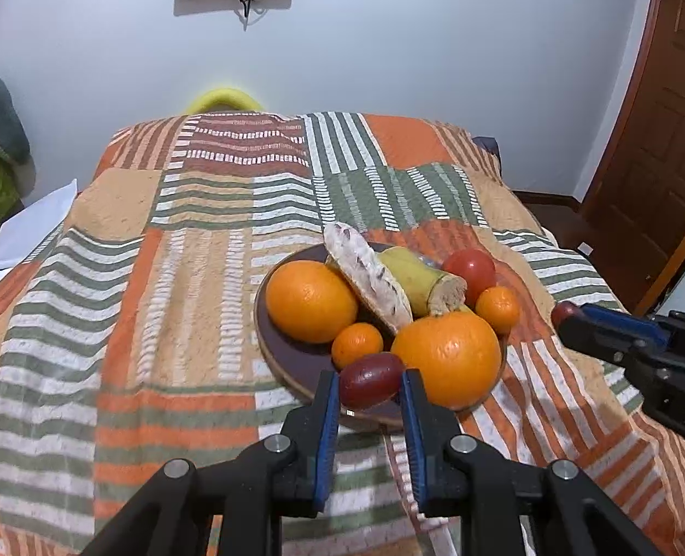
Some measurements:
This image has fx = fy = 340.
(1) What distance separates the surface at (513, 308) from the surface at (223, 270)?
Solution: 25cm
(2) Estimate depth: the surface at (385, 525).
Solution: 15cm
(3) Looking at this photo, would you say the surface at (513, 308) is nearer to the camera than the surface at (556, 203)? Answer yes or no.
Solution: yes
(4) Guess how far the surface at (639, 300) is from the lens.
Solution: 125cm
(5) How far is the surface at (565, 206) from the surface at (556, 203)?
Solution: 9cm
(6) How far into the scene is the surface at (603, 430), counting from the camera?
Solution: 19cm
